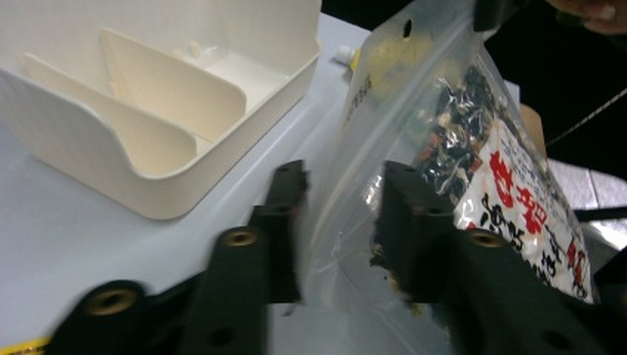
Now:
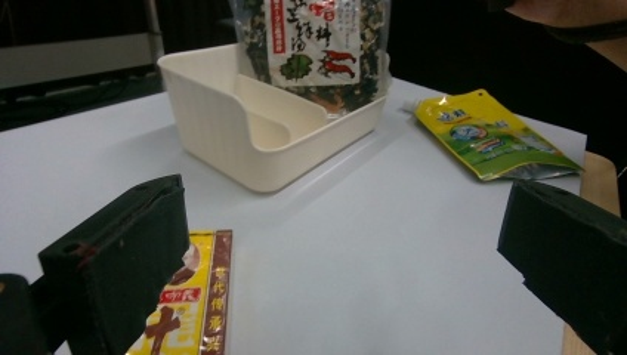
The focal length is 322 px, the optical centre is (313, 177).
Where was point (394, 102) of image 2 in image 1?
[327, 52]
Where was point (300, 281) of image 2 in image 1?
out of view
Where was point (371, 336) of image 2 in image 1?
out of view
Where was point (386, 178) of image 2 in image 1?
[326, 168]
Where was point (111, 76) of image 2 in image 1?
out of view
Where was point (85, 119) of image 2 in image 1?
out of view
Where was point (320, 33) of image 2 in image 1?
out of view
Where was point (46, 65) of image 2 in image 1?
out of view
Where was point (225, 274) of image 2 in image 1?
out of view
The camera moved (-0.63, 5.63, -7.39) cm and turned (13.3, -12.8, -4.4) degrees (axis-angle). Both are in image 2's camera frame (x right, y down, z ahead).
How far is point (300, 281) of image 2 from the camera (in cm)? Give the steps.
Match in image 1: out of view, so can't triangulate
Depth: about 21.6 cm
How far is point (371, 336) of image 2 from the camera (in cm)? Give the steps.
Match in image 1: out of view, so can't triangulate
Depth: about 18.9 cm
